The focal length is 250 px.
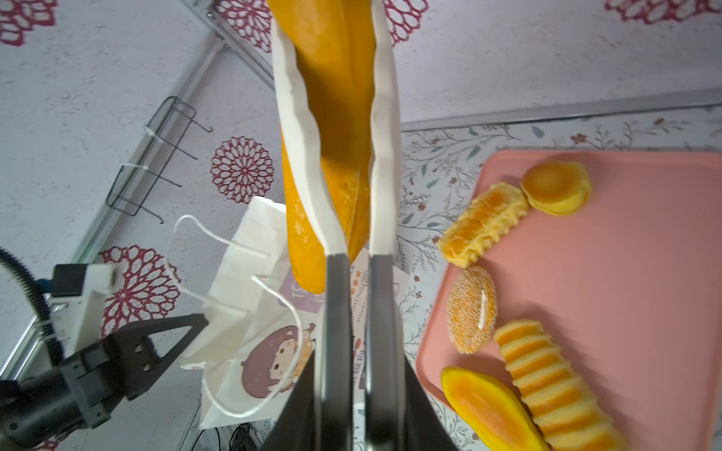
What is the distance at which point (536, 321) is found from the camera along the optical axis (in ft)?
1.004

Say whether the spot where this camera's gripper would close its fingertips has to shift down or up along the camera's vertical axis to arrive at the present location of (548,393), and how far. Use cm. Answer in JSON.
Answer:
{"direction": "down", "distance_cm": 12.2}

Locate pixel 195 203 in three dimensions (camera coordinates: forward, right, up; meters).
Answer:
(0.623, -0.403, 0.038)

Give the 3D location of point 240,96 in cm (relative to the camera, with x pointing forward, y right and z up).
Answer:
(66.2, -30.9, 30.3)

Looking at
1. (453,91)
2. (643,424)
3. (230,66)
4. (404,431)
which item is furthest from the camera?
(230,66)

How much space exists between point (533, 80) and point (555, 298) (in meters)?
0.334

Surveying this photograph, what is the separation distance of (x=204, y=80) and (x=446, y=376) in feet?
2.450

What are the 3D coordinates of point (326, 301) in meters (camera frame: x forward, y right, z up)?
(0.075, -0.009, -0.023)

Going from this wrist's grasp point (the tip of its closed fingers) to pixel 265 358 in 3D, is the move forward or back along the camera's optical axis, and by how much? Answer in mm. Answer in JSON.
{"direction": "forward", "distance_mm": 163}

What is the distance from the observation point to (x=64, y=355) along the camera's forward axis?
0.242 m

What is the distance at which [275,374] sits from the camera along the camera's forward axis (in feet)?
0.877

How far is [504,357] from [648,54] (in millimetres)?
416

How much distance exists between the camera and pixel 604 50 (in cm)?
34.7

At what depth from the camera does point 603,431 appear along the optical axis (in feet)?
0.779

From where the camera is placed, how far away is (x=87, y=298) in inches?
10.13

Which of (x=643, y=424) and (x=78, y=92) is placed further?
(x=78, y=92)

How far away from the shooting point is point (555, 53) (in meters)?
0.376

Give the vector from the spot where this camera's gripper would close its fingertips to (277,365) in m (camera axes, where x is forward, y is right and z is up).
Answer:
(0.174, -0.085, -0.095)

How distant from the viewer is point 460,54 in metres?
0.434

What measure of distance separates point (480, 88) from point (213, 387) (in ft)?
1.914

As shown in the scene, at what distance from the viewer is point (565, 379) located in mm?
264

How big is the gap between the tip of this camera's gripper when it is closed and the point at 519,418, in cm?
29.4

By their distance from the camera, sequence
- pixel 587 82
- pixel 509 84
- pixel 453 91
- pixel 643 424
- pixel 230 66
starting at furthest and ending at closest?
1. pixel 230 66
2. pixel 453 91
3. pixel 509 84
4. pixel 587 82
5. pixel 643 424

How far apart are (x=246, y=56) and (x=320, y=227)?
28.85 inches

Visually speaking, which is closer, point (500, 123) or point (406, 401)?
point (406, 401)

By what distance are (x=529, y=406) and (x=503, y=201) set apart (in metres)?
0.239

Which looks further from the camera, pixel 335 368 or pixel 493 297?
pixel 493 297
